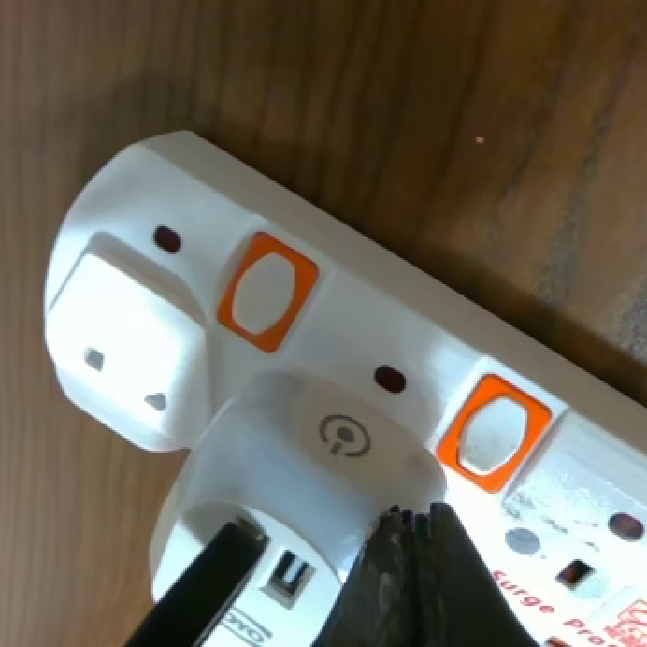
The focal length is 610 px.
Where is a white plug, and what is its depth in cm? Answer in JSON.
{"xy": [124, 333], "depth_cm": 13.8}
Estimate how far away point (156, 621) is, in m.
0.090
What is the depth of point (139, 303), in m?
0.131
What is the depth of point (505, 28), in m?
0.110
